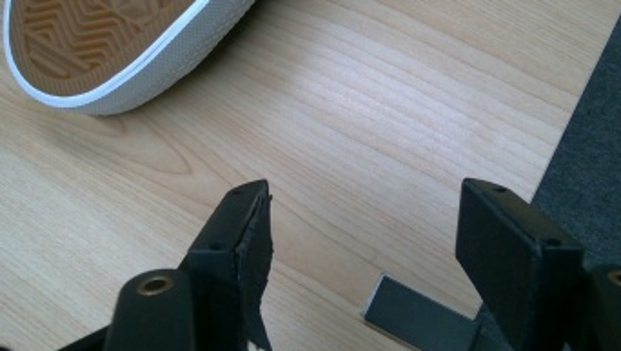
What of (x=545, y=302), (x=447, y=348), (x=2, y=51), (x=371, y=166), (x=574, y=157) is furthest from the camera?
(x=574, y=157)

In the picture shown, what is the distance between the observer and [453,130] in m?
0.19

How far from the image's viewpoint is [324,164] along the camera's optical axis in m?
0.18

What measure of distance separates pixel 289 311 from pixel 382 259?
0.150 feet

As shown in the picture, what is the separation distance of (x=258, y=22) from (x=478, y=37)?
4.53 inches

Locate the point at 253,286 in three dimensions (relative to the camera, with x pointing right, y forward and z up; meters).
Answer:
(-0.011, 0.080, -0.022)

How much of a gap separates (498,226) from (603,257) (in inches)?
36.64

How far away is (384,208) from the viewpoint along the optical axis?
0.18 m

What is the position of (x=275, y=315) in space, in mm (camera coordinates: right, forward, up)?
(-15, 168, -59)

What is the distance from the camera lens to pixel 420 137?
187mm

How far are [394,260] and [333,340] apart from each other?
43 millimetres

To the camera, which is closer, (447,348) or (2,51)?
(447,348)

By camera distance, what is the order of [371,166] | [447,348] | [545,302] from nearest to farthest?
1. [545,302]
2. [447,348]
3. [371,166]

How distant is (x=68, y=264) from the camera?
17.9 centimetres

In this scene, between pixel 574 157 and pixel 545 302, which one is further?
pixel 574 157

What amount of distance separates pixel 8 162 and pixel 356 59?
0.575 feet

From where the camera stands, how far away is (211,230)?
0.261 ft

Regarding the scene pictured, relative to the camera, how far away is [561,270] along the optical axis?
0.07 m

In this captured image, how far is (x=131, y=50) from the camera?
0.16 metres

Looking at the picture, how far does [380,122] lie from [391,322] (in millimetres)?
91

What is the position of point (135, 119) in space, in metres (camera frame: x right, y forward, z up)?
(-0.085, 0.197, 0.027)

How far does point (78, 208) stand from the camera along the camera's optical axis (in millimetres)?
186

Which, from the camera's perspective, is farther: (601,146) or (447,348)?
(601,146)
